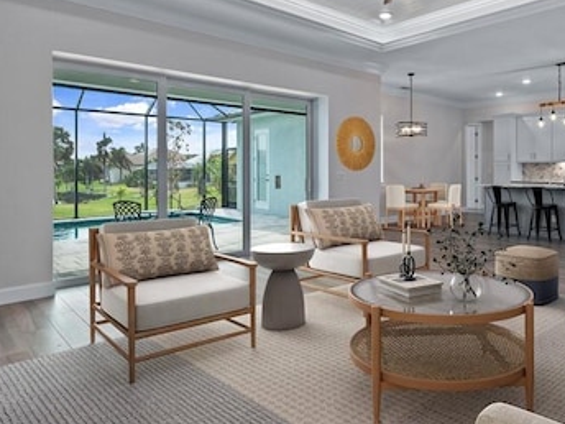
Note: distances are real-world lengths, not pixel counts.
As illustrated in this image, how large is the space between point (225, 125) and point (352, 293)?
4004 millimetres

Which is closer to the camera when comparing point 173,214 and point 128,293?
point 128,293

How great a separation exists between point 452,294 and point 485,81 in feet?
23.0

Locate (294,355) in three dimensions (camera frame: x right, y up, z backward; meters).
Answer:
(0.10, -0.90, -3.17)

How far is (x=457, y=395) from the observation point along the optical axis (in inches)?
98.4

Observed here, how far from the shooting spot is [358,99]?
7.11 m

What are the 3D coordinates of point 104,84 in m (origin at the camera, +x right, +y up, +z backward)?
(-1.79, 1.34, -5.35)

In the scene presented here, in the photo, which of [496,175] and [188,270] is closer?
[188,270]

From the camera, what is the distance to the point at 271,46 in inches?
239

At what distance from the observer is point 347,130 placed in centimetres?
698

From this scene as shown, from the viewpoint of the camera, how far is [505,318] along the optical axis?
87.4 inches

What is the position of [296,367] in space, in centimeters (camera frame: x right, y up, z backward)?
(11, -91, -299)

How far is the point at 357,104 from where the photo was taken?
7.10 metres

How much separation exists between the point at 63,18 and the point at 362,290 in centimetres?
382

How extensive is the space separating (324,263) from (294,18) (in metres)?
2.73

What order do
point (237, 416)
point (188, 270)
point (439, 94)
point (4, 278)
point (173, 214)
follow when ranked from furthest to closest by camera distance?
1. point (439, 94)
2. point (173, 214)
3. point (4, 278)
4. point (188, 270)
5. point (237, 416)

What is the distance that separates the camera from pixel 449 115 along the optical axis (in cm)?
1090

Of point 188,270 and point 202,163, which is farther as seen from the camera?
point 202,163

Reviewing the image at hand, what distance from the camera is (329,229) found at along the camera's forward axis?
15.1 ft

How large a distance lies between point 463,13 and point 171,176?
379 cm

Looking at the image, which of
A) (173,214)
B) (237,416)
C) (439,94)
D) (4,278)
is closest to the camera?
(237,416)

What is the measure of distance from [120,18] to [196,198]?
6.88 feet

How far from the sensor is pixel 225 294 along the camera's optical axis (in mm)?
3184
